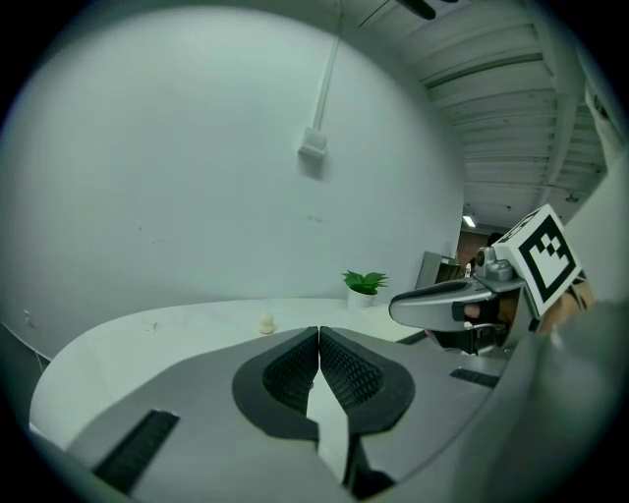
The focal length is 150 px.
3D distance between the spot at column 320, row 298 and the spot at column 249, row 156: 23.2 in
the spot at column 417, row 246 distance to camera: 35.5 in
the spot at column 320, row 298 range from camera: 24.3 in
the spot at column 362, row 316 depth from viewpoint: 14.6 in
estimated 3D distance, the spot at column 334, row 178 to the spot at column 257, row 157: 11.4 in
